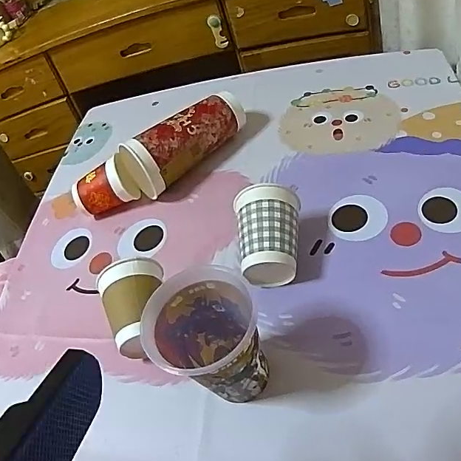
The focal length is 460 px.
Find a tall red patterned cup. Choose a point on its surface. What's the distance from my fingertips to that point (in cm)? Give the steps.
Where the fingertips would meet: at (290, 355), depth ≈ 12.9 cm
Tall red patterned cup: at (168, 148), depth ≈ 57.9 cm
Ahead = object depth - fingertip depth = 57.9 - 12.9 = 45.0 cm
Right of the fingertips ≈ -15.7 cm
Down from the fingertips ≈ -14.4 cm
Total distance = √(ahead² + right² + down²) = √(45.0² + (-15.7)² + (-14.4)²) = 49.8 cm
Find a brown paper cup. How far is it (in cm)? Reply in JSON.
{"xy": [128, 282], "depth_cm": 44.4}
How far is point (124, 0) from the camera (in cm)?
113.3
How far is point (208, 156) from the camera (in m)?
0.66
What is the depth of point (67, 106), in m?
1.21
